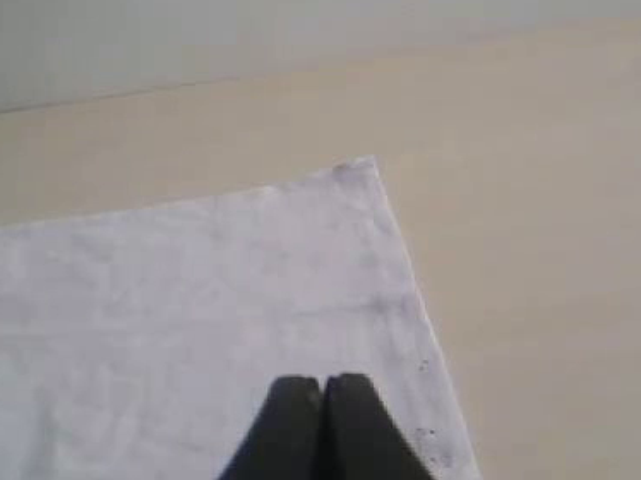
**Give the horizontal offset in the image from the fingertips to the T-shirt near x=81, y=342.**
4.5 inches to the left.

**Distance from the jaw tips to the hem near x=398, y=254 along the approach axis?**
About 12.1 inches.

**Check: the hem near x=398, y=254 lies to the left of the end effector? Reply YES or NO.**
NO.

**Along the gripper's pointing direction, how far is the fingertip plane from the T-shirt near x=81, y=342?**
About 10.5 inches.

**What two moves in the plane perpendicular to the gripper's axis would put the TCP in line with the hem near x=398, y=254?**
1.8 inches to the right and 4.2 inches down.

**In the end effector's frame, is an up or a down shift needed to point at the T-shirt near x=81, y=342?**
Down.

